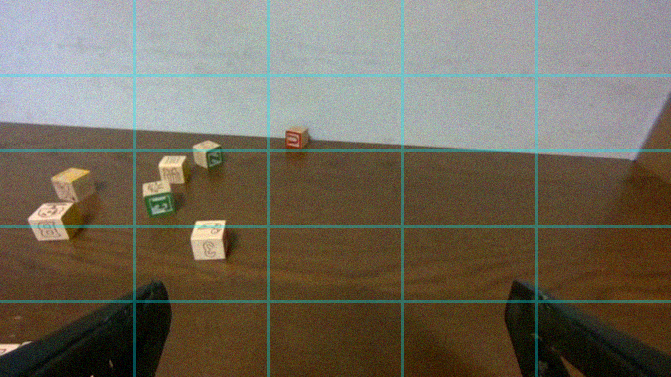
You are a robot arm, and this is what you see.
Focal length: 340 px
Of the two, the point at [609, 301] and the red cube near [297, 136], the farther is the red cube near [297, 136].
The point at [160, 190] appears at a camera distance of 15.5 in.
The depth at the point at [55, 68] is 22.2 in.
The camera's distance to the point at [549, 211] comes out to 18.0 in.
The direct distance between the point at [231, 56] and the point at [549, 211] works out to 20.7 in.
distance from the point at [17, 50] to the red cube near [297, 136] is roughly 18.8 in
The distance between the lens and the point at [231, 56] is 21.5 in.
